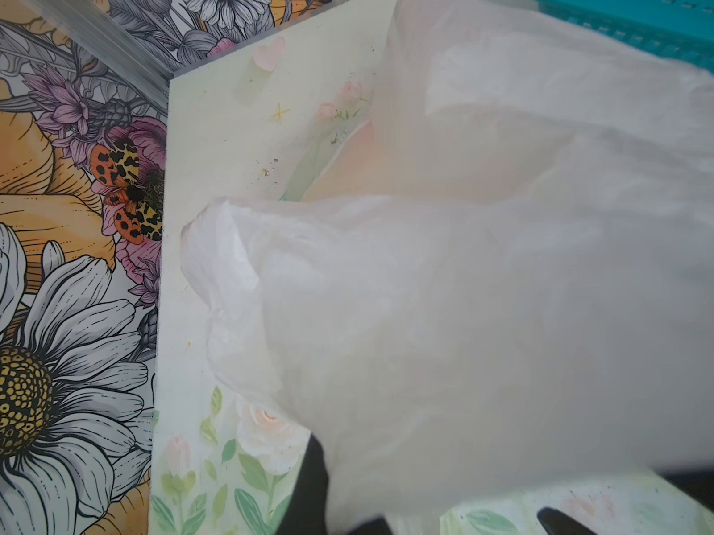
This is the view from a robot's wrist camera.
(1) pixel (205, 29) further from lens than pixel (375, 47)
Yes or no?
Solution: yes
(2) What distance is pixel (18, 61) from the camera at? In centimeters, please. A rough figure will do.
Solution: 31
(3) What is the distance between the camera and pixel (107, 83)? In centimeters, please. A rough figure will do.
Solution: 41
